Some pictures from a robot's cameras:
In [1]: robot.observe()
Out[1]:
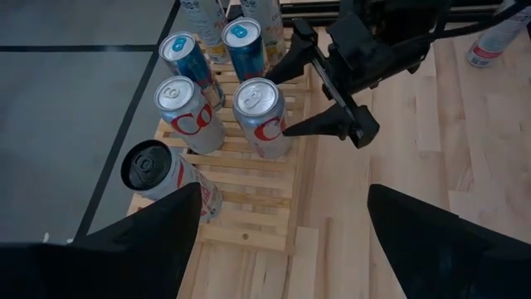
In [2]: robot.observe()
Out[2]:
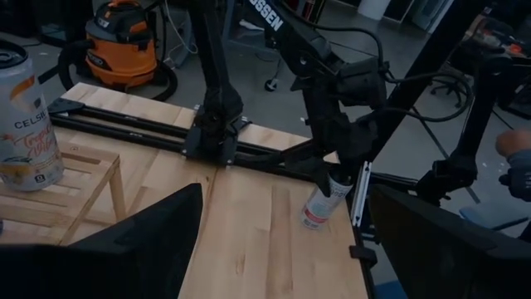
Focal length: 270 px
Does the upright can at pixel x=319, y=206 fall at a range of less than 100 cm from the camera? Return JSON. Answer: {"estimate": true}
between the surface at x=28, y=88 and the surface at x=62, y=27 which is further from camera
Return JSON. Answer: {"estimate": "surface at x=62, y=27"}
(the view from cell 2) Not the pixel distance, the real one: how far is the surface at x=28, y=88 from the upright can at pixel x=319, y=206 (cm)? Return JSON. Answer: {"estimate_cm": 47.1}
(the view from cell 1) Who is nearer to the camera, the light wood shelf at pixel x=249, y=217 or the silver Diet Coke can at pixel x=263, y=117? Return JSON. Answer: {"estimate": "silver Diet Coke can"}
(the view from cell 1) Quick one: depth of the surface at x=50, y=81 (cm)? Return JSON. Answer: {"estimate_cm": 222.1}
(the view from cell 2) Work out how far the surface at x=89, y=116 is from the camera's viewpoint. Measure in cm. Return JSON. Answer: {"estimate_cm": 64.9}
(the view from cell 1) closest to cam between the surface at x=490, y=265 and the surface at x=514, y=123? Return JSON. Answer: {"estimate": "surface at x=490, y=265"}
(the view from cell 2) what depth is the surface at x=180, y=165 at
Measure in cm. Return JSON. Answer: {"estimate_cm": 62.3}
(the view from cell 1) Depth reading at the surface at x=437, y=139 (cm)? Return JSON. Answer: {"estimate_cm": 54.9}
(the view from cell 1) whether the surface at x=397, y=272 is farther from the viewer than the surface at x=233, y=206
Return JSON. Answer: {"estimate": false}
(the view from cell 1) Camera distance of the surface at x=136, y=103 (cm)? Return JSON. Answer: {"estimate_cm": 194.3}
